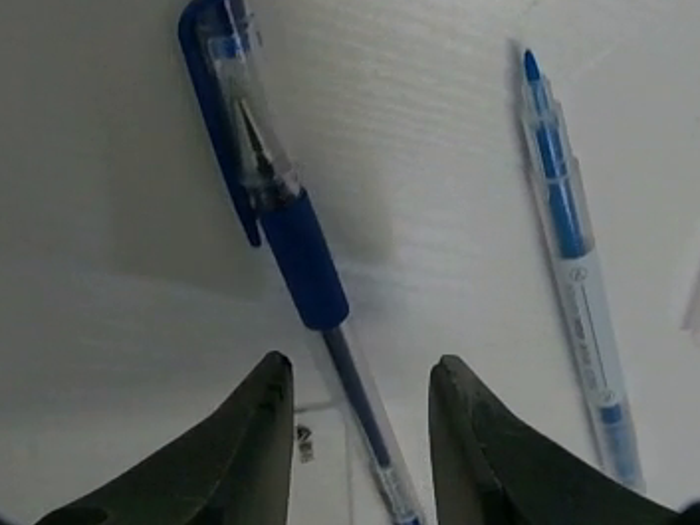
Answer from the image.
Which of these is closer to the viewer: the blue gel pen @ <288, 228> or the spot at <659, 214>?
A. the spot at <659, 214> B. the blue gel pen @ <288, 228>
=> B
Need to know how much deeper the spot at <675, 395> is than the spot at <490, 28>.
A. 2.3cm B. 4.0cm C. 6.8cm
=> C
what is distance of the spot at <240, 409> to the camera
A. 7.7cm B. 16.4cm C. 23.8cm D. 11.2cm
=> D
Would the spot at <605, 16> be more than 6.9cm from the camera in this shot?
A. Yes B. No
=> A
How far away does the spot at <209, 111> sit from the point where this was shot?
A. 7.5cm B. 13.5cm
=> B
Range to the spot at <429, 32>?
A. 13.8cm B. 6.8cm
=> A
